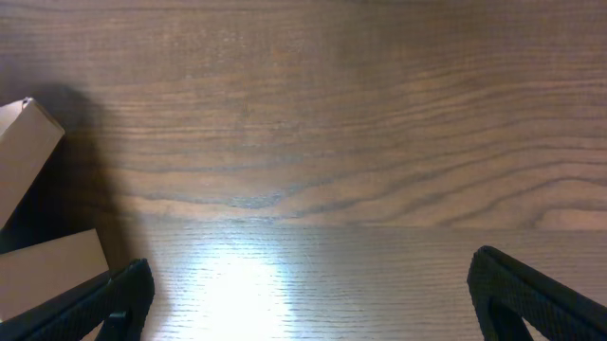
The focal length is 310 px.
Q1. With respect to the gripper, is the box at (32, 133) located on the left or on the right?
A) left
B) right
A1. A)

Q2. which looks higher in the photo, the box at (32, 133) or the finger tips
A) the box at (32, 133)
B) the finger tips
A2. A)

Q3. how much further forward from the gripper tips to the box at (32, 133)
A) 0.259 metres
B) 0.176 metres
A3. B)

